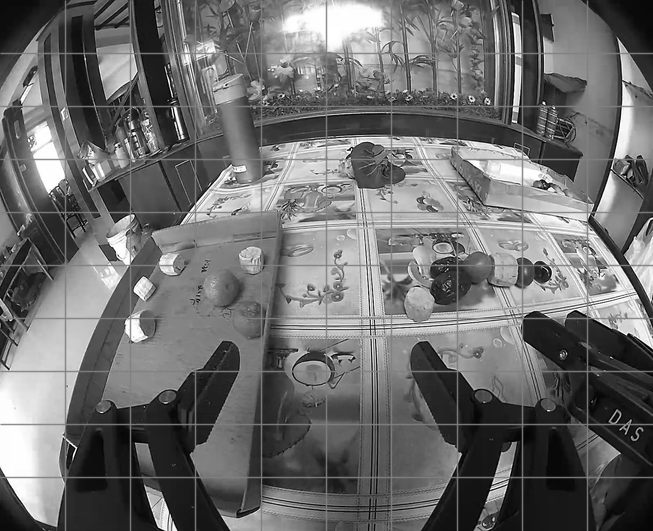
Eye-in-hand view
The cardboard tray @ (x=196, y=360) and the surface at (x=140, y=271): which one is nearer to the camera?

Looks like the cardboard tray @ (x=196, y=360).

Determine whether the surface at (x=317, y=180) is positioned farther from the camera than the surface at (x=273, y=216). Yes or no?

Yes

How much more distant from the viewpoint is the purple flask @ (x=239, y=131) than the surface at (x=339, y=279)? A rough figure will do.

Around 14cm deeper.

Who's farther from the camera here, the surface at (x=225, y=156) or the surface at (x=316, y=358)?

The farther one is the surface at (x=225, y=156).

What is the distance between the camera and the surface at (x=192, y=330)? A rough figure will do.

22cm, roughly.

